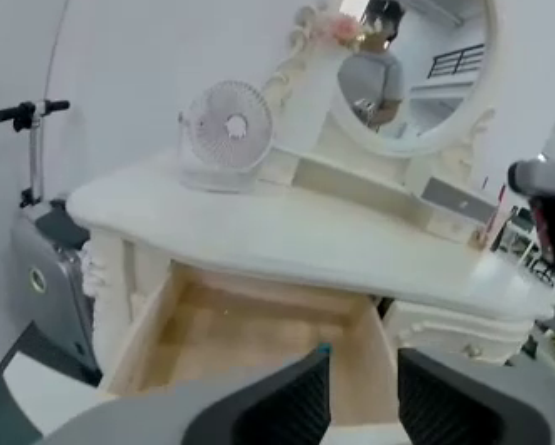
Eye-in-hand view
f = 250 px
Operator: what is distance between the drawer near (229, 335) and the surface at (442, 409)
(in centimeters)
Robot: 36.4 cm
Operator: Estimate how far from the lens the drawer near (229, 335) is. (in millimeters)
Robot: 382 mm
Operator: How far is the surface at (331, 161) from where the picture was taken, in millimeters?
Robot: 563 mm
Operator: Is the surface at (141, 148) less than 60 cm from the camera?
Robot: no
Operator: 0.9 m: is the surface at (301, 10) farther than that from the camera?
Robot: no
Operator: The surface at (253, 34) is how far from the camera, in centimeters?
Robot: 56.4 cm
